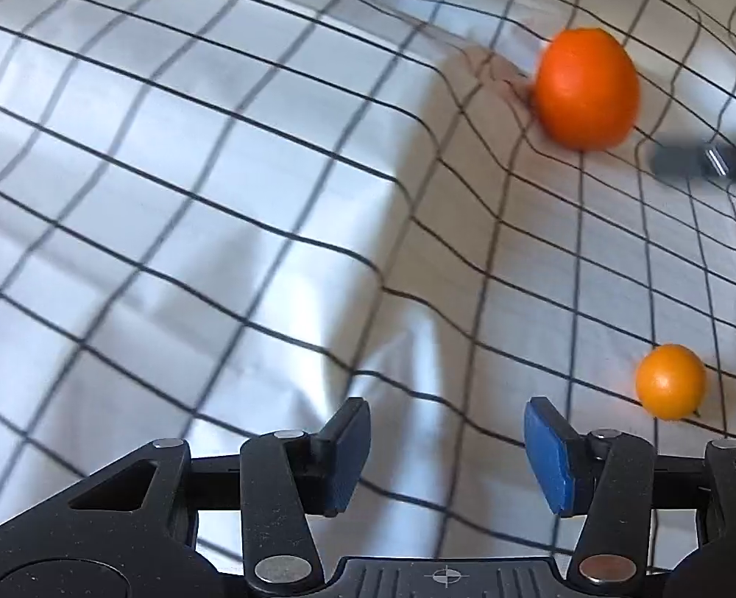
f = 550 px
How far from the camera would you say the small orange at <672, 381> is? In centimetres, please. 21.8 centimetres
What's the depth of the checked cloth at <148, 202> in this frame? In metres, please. 0.216 metres
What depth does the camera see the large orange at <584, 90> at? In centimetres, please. 28.9 centimetres
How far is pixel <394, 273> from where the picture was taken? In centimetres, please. 22.3 centimetres
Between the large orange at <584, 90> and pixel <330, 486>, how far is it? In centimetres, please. 27.9 centimetres
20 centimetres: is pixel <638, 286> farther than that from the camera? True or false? true
